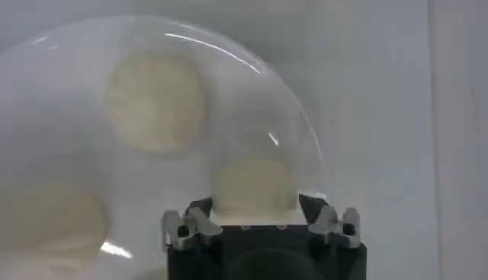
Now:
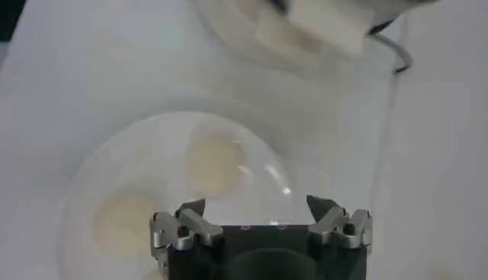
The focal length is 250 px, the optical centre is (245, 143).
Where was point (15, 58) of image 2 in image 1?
out of view
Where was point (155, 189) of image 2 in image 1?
[77, 167]
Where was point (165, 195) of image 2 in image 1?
[98, 172]
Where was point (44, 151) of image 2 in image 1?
out of view
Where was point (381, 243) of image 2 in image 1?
[469, 147]
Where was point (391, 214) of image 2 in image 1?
[476, 97]
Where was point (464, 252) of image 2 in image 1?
out of view
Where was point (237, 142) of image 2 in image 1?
[183, 51]
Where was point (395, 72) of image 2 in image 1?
out of view
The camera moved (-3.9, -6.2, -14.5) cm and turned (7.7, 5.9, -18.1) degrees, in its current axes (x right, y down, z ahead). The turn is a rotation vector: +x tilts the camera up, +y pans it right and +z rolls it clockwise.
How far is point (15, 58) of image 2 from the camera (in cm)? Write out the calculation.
Same point in image 1: out of view, so can't triangulate
Estimated depth ≈ 28.3 cm
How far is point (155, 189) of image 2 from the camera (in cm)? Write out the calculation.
Same point in image 1: (77, 167)
Lens distortion: small
With the camera's turn undone = (77, 167) rotated by (-7.7, -5.9, 18.1) degrees = (31, 141)
Parallax in x = 31 - 155 = -124 px
Pixels from centre = 31 - 245 = -214 px
Depth = (focal length × move right - pixels from centre × move ahead) / parallax = (250 × (-3.9) - (-214) × (-14.5)) / (-124) = (-975 - 3103) / (-124) = -4078 / (-124) = 32.9 cm
